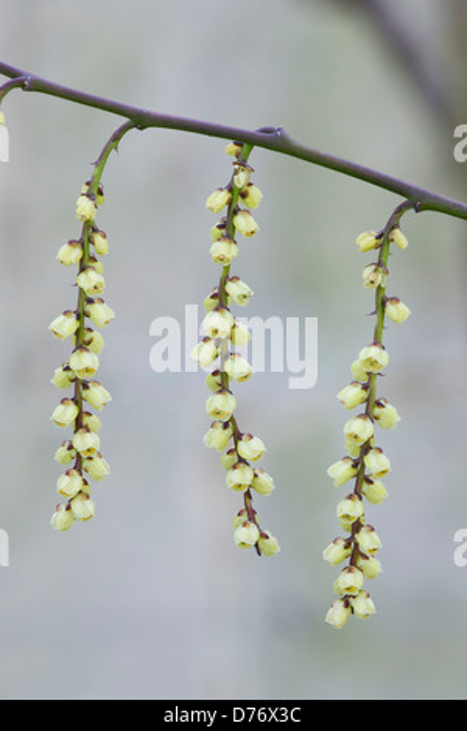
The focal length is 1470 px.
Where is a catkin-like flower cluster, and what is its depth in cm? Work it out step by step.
Pixel: (229, 358)
Edge pixels: (226, 150), (242, 545)
Size in pixels = √((242 - 226)² + (545 - 150)²) = 395 px
Physical size ≈ 10.3 cm
Distance from the camera = focal length · physical size / size in pixels = 1470 · 10.3 / 395 = 38.3 cm
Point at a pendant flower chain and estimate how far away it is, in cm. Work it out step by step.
Pixel: (365, 439)
Edge pixels: (343, 626), (396, 209)
Size in pixels = √((396 - 343)² + (626 - 209)²) = 420 px
Physical size ≈ 11.1 cm
Distance from the camera = focal length · physical size / size in pixels = 1470 · 11.1 / 420 = 38.9 cm
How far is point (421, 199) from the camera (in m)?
0.388
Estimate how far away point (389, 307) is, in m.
0.387
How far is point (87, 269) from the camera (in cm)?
38.0
